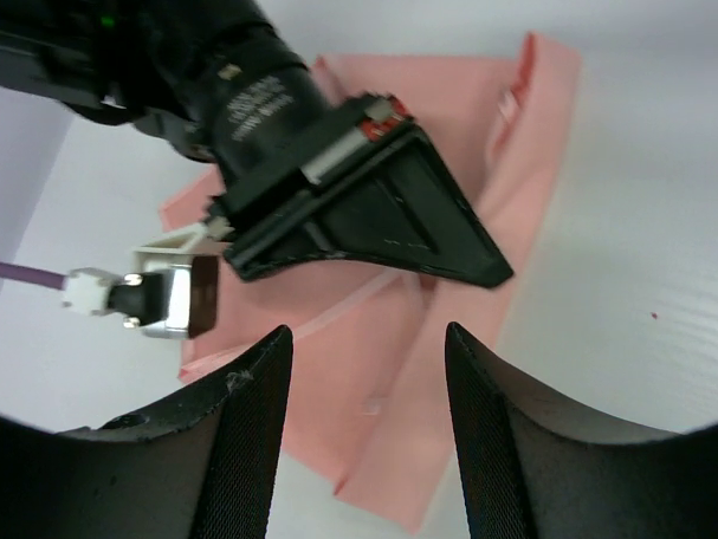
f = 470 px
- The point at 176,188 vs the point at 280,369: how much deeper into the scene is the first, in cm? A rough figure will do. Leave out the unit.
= 27
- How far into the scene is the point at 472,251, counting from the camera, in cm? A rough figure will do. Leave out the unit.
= 21
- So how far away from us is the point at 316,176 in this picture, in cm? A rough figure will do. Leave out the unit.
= 19
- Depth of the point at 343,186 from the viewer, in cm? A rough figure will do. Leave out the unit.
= 20
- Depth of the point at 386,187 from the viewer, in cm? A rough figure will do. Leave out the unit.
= 20
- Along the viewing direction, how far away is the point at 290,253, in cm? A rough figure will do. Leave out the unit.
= 20
